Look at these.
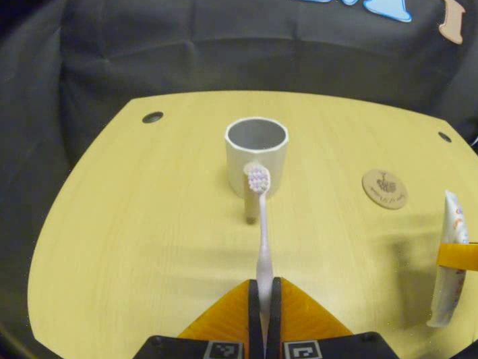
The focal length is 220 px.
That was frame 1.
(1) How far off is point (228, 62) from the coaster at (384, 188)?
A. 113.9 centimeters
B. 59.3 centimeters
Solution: B.
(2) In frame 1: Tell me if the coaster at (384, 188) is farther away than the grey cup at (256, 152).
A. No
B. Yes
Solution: B.
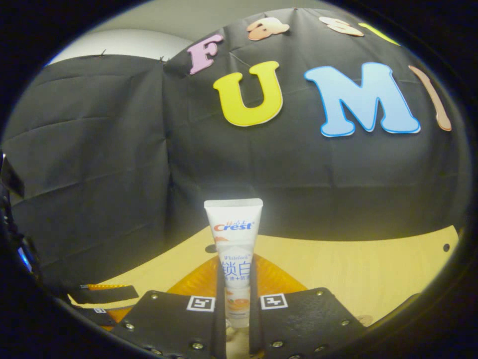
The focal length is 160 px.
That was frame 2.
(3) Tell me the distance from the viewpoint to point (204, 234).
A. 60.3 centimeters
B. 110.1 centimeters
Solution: A.
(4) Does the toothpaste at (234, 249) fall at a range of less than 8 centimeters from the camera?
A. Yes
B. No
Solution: B.
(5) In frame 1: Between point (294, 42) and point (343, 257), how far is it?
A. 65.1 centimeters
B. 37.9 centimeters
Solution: A.
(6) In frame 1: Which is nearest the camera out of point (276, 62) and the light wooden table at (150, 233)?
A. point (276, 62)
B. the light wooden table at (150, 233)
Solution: B.
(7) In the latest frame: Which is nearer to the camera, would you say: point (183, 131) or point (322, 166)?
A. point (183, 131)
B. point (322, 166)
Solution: B.
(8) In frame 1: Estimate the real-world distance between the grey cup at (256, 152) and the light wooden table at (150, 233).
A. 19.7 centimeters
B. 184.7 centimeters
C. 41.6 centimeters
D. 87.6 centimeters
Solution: A.
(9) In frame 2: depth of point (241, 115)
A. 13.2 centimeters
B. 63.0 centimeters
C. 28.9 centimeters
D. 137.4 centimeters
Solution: B.
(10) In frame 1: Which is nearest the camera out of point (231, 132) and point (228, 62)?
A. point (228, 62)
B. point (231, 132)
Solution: B.
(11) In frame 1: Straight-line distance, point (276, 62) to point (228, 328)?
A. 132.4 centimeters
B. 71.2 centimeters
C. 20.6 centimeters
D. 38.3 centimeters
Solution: B.
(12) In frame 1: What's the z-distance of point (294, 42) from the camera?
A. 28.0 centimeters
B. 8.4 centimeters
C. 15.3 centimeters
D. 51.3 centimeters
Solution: D.
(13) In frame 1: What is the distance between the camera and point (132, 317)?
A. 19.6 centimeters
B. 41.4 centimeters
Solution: A.
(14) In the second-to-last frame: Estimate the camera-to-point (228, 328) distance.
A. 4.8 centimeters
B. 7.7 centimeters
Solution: B.
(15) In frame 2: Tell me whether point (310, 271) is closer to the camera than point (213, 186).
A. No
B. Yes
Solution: B.
